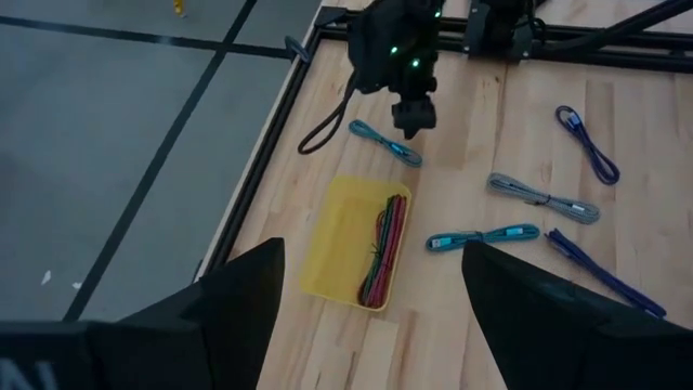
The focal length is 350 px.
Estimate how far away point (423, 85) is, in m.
0.482
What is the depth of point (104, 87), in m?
2.109
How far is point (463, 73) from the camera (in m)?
0.685
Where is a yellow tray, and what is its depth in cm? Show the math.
Pixel: (342, 239)
Opposite edges: (340, 301), (373, 180)
Apparent size = √((373 − 340)² + (301 − 180)²) = 125 px
Physical size ≈ 20.9 cm
Depth = focal length × physical size / apparent size = 350 × 20.9 / 125 = 58.5 cm
